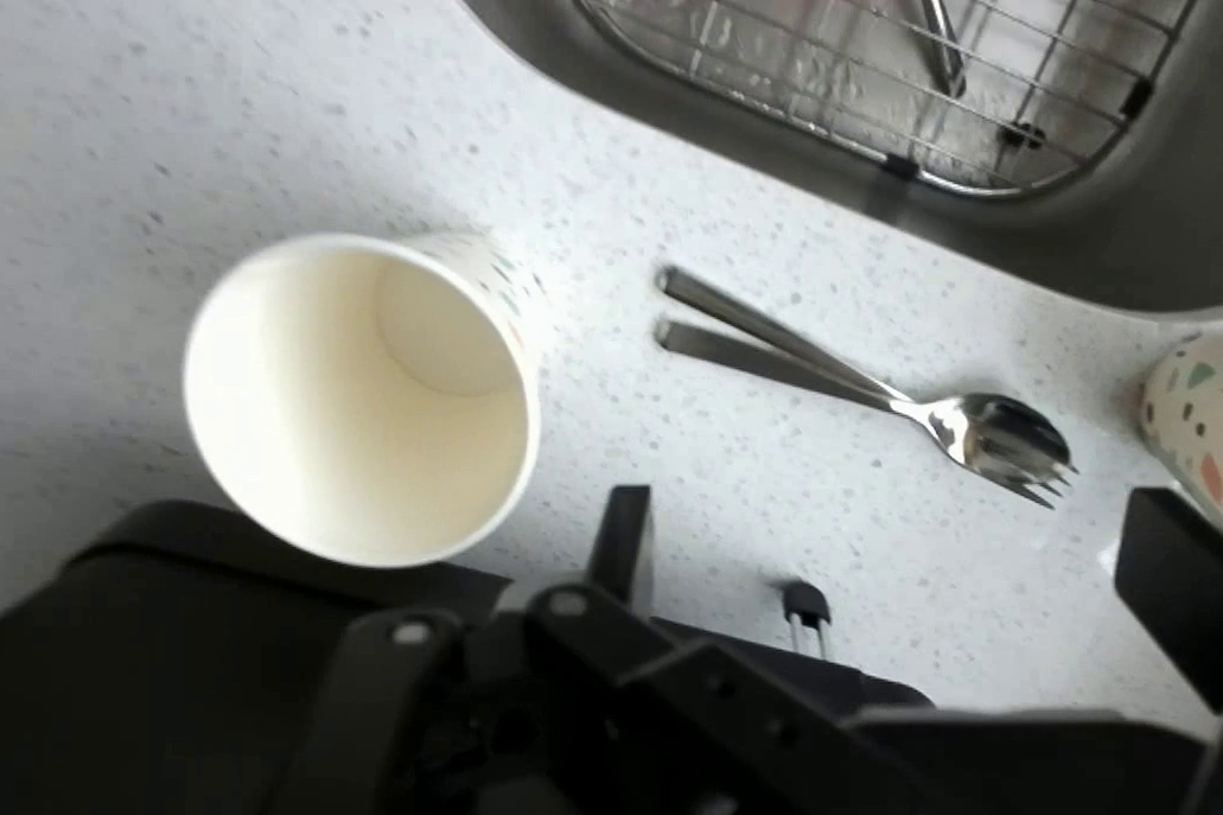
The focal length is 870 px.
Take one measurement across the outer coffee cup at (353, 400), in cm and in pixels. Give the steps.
Physical span ~ 8.8 cm
Edges: (183, 400), (539, 400)
Span in the image = 539 - 183 = 356 px
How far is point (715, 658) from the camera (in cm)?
9.7
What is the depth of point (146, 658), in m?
0.23
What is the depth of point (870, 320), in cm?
33.3
